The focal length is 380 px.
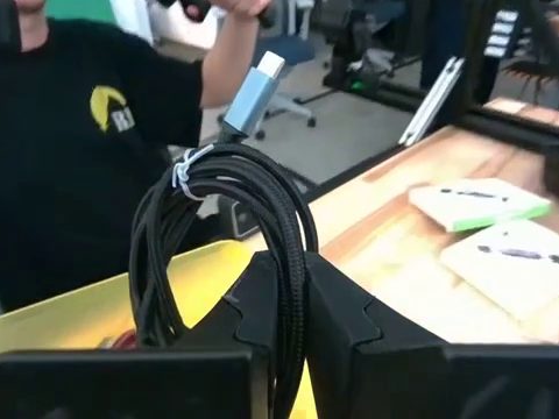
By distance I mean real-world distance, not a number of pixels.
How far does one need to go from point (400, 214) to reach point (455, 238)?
0.214 feet

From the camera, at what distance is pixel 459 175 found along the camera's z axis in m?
0.522

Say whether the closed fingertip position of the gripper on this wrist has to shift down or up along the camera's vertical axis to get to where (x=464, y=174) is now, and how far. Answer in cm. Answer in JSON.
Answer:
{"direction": "up", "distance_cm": 6.6}

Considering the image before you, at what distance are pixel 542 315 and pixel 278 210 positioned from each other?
0.340 meters

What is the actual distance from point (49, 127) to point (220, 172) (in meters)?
0.465

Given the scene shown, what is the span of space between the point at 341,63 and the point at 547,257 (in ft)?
1.696

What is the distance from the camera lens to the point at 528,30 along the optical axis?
0.533 metres

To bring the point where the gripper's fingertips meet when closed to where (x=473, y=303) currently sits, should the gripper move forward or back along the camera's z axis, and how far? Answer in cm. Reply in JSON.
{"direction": "forward", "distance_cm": 24.0}

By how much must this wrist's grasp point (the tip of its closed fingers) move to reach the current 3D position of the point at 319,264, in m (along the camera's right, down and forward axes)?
(0.006, -0.004, -0.013)

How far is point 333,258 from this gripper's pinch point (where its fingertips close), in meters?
0.293

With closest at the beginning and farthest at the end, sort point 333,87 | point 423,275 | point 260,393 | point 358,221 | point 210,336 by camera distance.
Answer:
point 260,393 < point 210,336 < point 423,275 < point 358,221 < point 333,87

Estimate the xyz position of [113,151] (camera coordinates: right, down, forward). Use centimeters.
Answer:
(-24.4, -8.5, 54.1)

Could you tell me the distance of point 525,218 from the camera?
0.421 m

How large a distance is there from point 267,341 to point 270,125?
2.649 metres

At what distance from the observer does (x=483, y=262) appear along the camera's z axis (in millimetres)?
372

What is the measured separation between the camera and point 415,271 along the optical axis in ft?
1.248

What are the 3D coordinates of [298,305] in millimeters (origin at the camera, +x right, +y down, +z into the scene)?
(4, 23, 91)

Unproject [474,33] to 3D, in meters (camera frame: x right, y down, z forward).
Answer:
(0.282, -0.256, 0.559)

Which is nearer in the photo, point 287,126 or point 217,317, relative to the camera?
point 217,317

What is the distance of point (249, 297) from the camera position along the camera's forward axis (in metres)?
0.076

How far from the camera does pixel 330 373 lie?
74mm

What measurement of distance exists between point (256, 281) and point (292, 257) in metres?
0.015

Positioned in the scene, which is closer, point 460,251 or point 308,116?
point 460,251

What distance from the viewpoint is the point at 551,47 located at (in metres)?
0.509

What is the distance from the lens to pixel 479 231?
0.424m

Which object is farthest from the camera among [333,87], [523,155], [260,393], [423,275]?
[333,87]

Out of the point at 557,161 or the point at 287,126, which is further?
the point at 287,126
